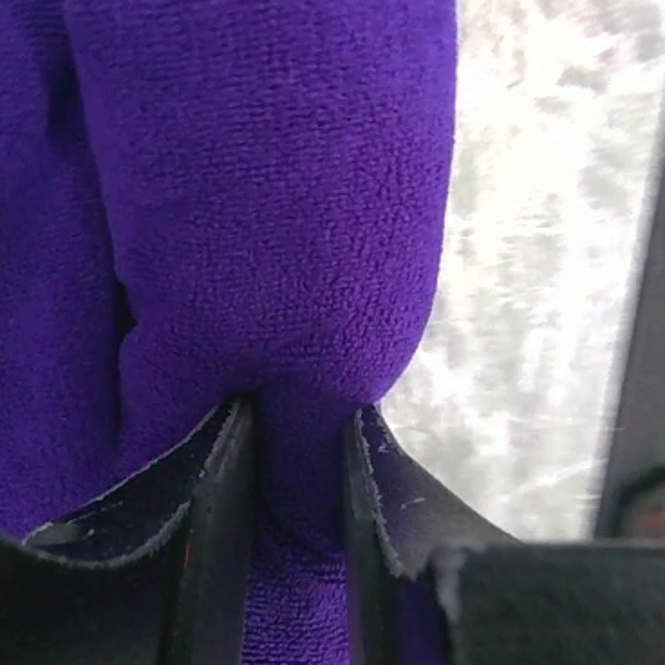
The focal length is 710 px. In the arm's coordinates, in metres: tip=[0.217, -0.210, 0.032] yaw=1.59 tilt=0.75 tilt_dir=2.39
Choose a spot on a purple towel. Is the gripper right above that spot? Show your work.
Purple towel: at (82, 197)
Going straight down, the gripper lands at: (237, 353)
Error right in the picture ≈ -0.035 m
Error up in the picture ≈ 0.044 m
Picture right, in the arm's axes = (cos(yaw), sin(yaw)) = (cos(1.59), sin(1.59)) = (-0.019, 1.000)
Picture up, in the arm's axes = (-sin(yaw), cos(yaw)) = (-1.000, -0.019)
Move = error right × picture right + error up × picture up = -0.035 × (-0.019, 1.000) + 0.044 × (-1.000, -0.019) = (-0.043, -0.036) m
Goal = tip + move = (0.217, -0.210) + (-0.043, -0.036) = (0.174, -0.246) m
Distance to move = √((-0.043)² + (-0.036)²) = 0.056 m
Lined up (within 0.02 m)? 0.056 ≥ 0.02, so no
